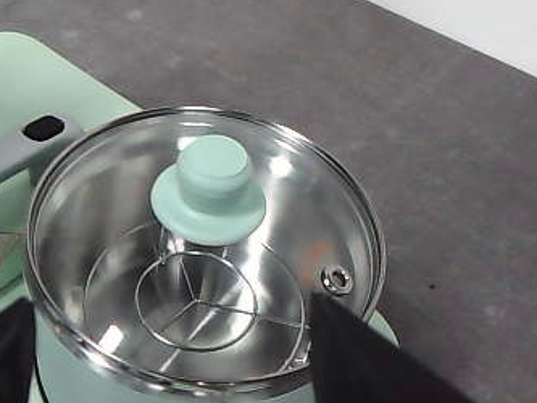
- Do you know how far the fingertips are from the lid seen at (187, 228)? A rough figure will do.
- Measured from the fingertips, the lid seen at (187, 228) is 17 cm away.
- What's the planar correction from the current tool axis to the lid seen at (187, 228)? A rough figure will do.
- The in-plane displacement from the gripper axis to the lid seen at (187, 228) amounts to 1 cm right and 7 cm down.
